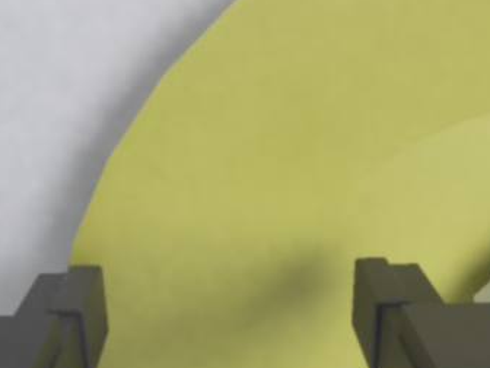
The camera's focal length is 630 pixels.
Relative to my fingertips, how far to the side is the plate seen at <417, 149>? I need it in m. 0.050 m right.
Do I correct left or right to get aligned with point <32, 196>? Left.
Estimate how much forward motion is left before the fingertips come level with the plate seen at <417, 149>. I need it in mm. 23 mm.
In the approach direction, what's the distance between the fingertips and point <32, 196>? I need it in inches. 1.0 in.
